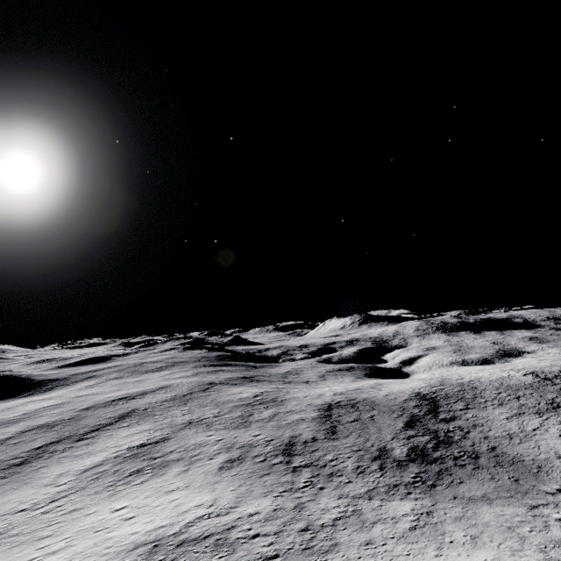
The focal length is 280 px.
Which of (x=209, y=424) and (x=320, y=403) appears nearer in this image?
(x=209, y=424)

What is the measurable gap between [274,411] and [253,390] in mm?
22930

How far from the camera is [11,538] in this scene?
2480cm

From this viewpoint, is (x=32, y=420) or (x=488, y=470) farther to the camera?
(x=32, y=420)

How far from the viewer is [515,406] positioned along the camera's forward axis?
4644 centimetres

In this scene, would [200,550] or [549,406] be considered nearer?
[200,550]

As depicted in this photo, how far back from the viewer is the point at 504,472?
2942 cm

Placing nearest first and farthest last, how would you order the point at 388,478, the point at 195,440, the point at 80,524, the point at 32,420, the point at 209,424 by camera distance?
the point at 80,524, the point at 388,478, the point at 195,440, the point at 209,424, the point at 32,420

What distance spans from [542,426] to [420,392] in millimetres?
20183

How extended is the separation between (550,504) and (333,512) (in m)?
19.3

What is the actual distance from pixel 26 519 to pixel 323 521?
30.0 m

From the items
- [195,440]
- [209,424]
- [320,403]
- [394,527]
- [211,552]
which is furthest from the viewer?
[320,403]

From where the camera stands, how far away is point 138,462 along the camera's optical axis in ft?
124

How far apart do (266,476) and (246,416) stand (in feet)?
70.9

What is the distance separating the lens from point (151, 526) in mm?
22422

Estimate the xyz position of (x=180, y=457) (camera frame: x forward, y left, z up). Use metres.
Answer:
(37.62, 13.46, -23.69)

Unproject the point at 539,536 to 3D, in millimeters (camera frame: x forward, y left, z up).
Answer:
(20250, -18700, -18446)

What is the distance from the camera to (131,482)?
32.4 m

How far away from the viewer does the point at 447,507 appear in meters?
24.2

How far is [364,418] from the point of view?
46000 millimetres

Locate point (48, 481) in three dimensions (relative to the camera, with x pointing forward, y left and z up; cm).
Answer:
(3650, 3017, -2618)

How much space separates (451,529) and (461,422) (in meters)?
25.7

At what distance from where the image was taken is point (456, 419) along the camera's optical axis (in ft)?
142
